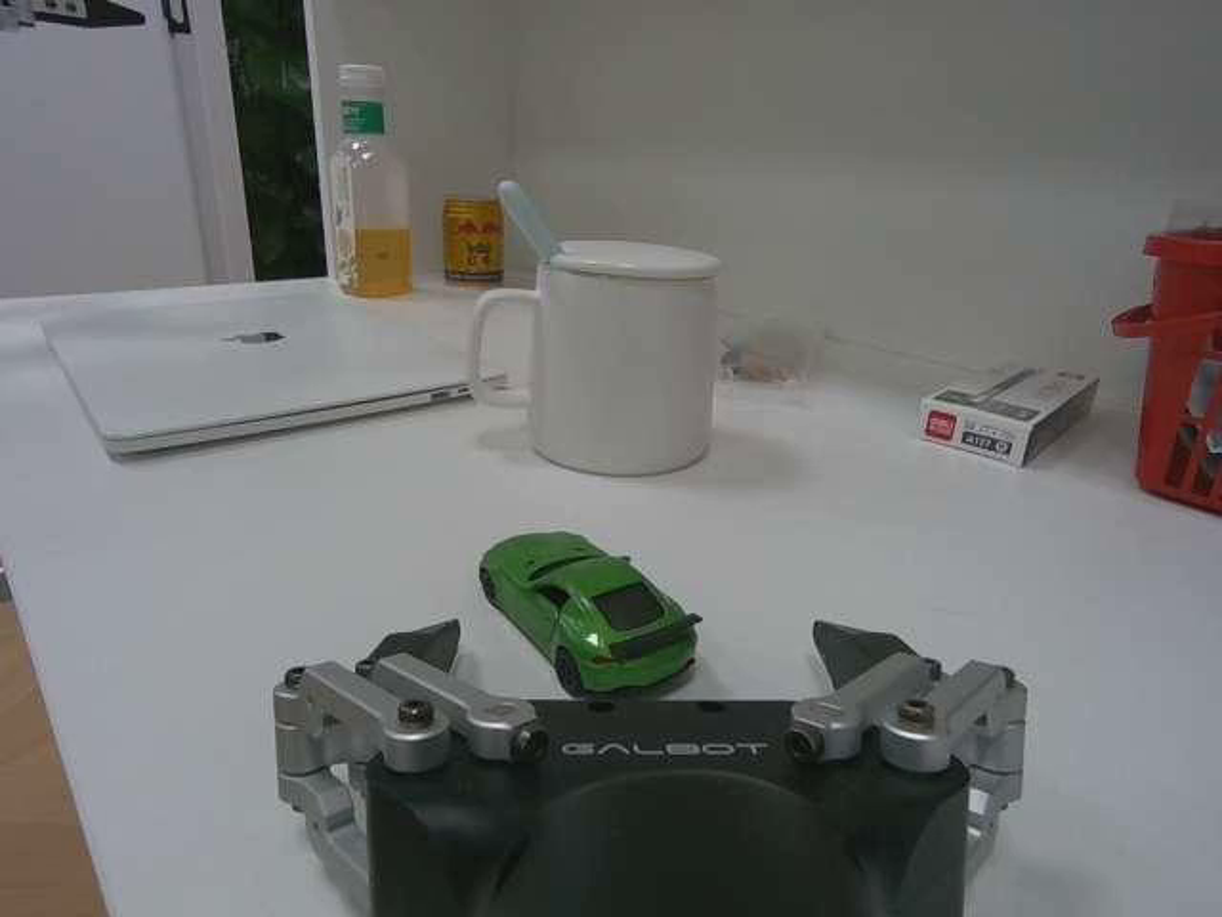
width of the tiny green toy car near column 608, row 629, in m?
I'd say 0.036 meters.

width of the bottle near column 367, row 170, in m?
I'd say 0.070 meters.

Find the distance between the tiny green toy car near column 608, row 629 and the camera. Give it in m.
0.195 meters from the camera.

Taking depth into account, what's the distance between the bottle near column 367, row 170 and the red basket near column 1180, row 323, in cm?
Estimated: 63.0 centimeters.

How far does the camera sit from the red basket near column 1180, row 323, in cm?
31.6 centimeters.

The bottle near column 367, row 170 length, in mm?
202 millimeters, roughly.

